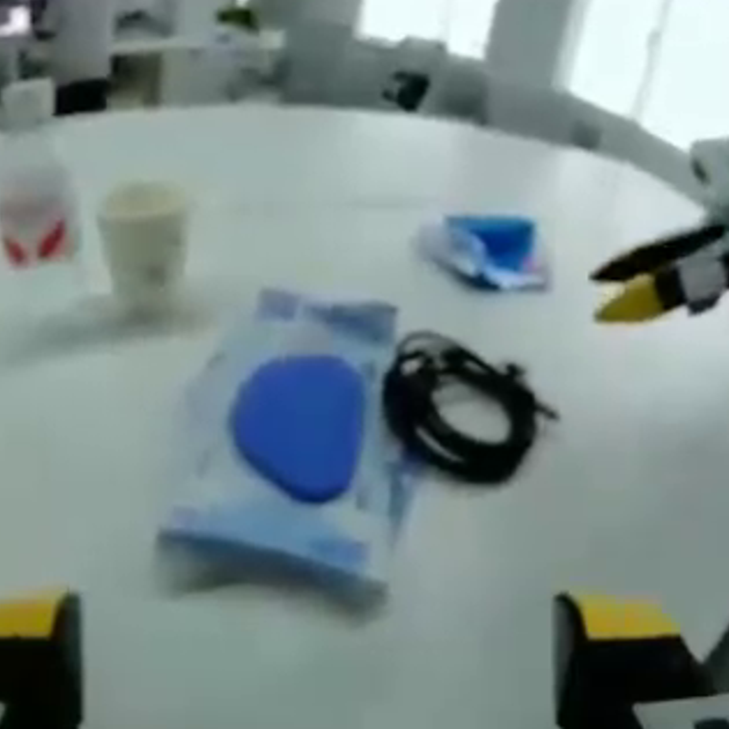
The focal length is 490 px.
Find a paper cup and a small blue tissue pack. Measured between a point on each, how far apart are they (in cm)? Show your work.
Paper cup: at (144, 214), depth ~ 30.0 cm
Small blue tissue pack: at (295, 480), depth ~ 24.5 cm
Gap across the image ~ 19.4 cm
Depth gap = 30.0 - 24.5 = 5.5 cm
Distance = sqrt(gap across the image**2 + depth gap**2) = sqrt(19.4**2 + 5.5**2) = 20.2 cm
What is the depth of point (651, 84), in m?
1.67
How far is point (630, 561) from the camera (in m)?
0.24
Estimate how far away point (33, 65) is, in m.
1.62
